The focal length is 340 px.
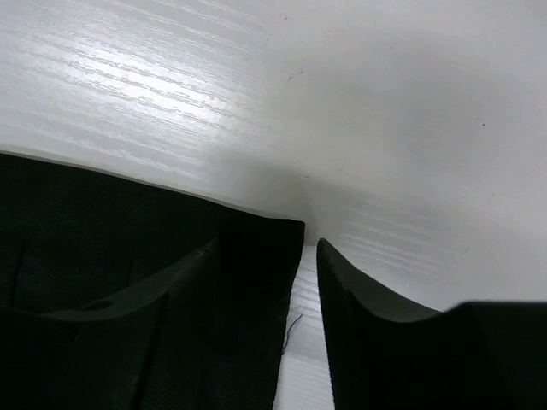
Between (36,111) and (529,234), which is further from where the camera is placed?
(529,234)

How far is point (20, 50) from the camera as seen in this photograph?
0.13 m

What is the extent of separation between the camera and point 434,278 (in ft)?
0.53

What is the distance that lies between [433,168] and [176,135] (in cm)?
11.1

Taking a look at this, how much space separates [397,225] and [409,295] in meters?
0.04

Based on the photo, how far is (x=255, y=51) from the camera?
130 millimetres

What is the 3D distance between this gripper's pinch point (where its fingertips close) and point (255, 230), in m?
0.009

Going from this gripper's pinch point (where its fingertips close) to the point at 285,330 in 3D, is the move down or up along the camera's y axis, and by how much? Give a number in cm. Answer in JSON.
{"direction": "down", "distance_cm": 4.4}

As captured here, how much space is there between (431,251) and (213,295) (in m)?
0.10

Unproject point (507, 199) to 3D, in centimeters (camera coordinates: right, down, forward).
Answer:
(10.2, -0.1, 15.0)

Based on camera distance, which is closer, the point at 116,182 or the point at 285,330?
the point at 116,182

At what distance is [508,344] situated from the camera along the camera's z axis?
0.103 feet

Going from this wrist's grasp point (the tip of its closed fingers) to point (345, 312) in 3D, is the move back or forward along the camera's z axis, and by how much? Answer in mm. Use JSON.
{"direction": "back", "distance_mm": 69}

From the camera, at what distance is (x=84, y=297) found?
149 millimetres

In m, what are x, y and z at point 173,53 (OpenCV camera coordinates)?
(-0.042, -0.058, 0.130)

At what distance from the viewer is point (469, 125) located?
140mm

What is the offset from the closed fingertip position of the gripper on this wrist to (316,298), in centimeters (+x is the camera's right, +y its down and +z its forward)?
(2.3, 2.7, 1.3)

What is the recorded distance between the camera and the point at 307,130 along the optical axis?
0.14m

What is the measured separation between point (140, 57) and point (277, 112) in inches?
2.26

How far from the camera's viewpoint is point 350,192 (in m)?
0.15

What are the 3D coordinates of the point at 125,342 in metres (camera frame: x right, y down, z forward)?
(-0.027, 0.024, 0.058)

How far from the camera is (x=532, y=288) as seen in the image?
0.16 meters

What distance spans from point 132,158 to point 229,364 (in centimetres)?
10.9

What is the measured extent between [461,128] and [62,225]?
17.3 cm
